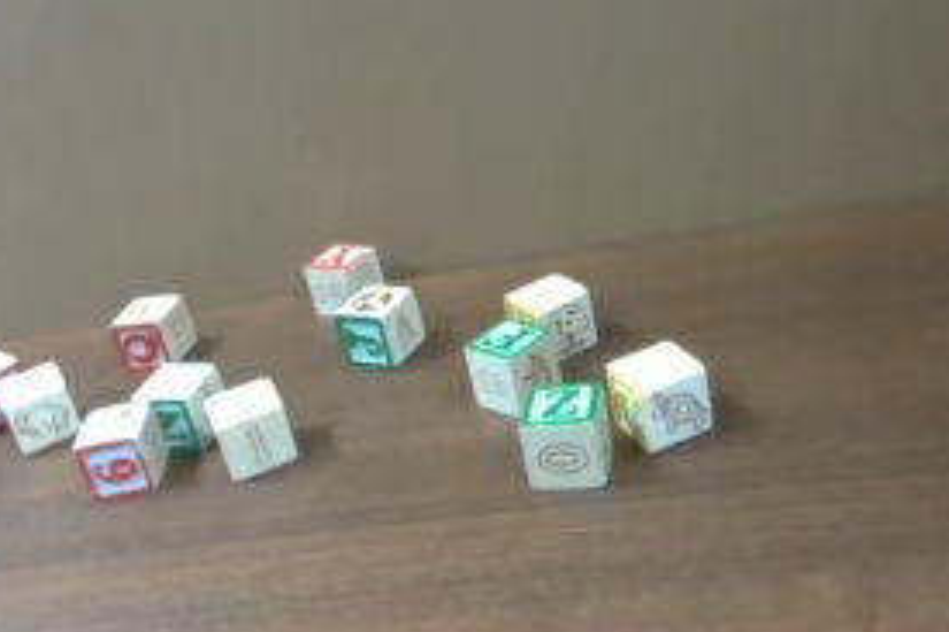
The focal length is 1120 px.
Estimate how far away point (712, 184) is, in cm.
61.7
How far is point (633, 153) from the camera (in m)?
0.611
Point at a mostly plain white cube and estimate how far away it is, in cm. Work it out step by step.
Location: (250, 423)
Endpoints: (238, 389), (266, 470)
Size in the image = √((266 − 238)² + (470 − 389)²) = 86 px
Actual size ≈ 3.7 cm
Depth = focal length × actual size ÷ size in the image = 1120 × 3.7 ÷ 86 = 48.2 cm
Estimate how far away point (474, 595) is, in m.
0.390
